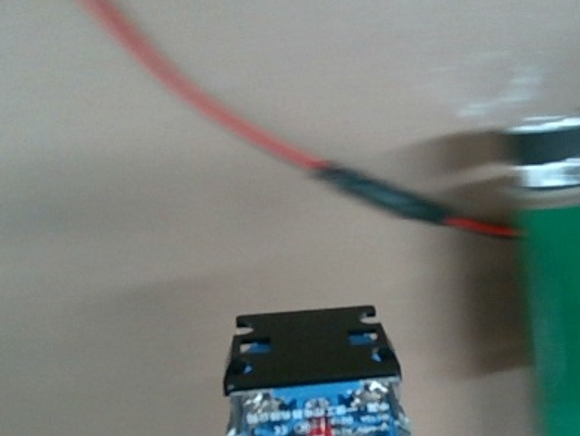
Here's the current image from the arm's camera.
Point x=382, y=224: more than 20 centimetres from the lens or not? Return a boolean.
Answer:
true
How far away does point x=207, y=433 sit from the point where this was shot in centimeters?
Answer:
27.6 centimetres
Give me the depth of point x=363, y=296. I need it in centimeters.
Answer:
25.9 centimetres
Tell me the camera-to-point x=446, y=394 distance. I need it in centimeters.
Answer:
27.2 centimetres
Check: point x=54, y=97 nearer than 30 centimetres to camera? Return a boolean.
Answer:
true
